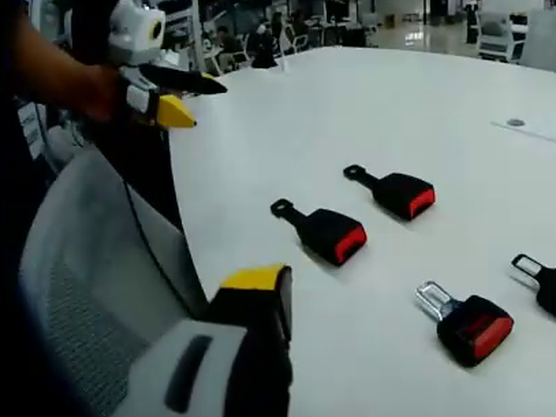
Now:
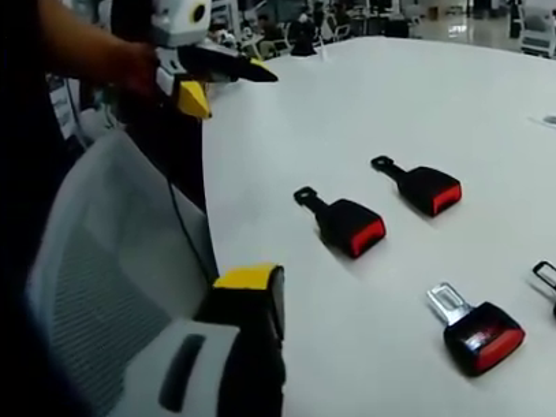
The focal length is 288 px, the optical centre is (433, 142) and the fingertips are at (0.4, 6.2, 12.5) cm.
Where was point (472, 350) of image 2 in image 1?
[467, 342]
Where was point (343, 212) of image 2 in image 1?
[323, 221]
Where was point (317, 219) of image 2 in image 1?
[297, 230]
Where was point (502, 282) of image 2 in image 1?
[483, 275]
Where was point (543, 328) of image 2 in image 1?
[528, 315]
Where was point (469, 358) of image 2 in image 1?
[464, 350]
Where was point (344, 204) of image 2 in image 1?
[323, 213]
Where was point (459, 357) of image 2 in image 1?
[454, 349]
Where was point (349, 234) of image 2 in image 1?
[331, 242]
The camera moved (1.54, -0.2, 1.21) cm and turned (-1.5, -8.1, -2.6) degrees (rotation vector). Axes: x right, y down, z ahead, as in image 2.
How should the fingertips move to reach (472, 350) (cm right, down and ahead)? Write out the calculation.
Same point in image 1: (467, 342)
Lens distortion: too large to triangulate
Depth by eye ≈ 16.2 cm
Right of the camera ≈ 2.7 cm
Down from the camera ≈ 14.5 cm
Offset = (right, down, depth) − fingertips = (2.7, 14.5, 16.2) − (0.4, 6.2, 12.5) = (2.3, 8.3, 3.7) cm
Is that point where the fingertips would close? no
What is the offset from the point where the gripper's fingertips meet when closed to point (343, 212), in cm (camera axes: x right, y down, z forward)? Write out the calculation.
Same point in image 1: (323, 221)
Lens distortion: too large to triangulate
Depth by eye ≈ 29.1 cm
Right of the camera ≈ -9.6 cm
Down from the camera ≈ 7.5 cm
Offset = (right, down, depth) − fingertips = (-9.6, 7.5, 29.1) − (0.4, 6.2, 12.5) = (-10.0, 1.3, 16.6) cm
Is that point where the fingertips would close? no
